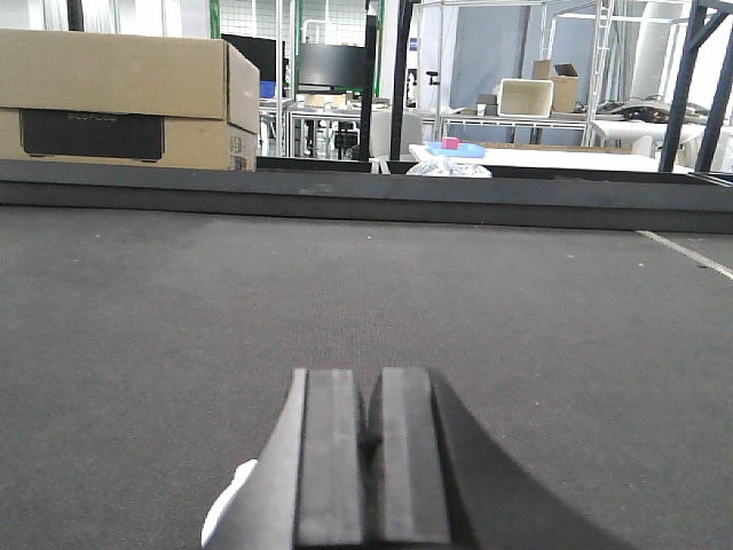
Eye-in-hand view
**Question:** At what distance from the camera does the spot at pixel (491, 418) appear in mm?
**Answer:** 422 millimetres

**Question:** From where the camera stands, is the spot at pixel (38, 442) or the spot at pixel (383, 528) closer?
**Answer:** the spot at pixel (383, 528)

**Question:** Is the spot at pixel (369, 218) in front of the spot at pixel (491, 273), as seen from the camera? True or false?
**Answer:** false

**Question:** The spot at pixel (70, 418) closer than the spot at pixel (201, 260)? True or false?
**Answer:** true

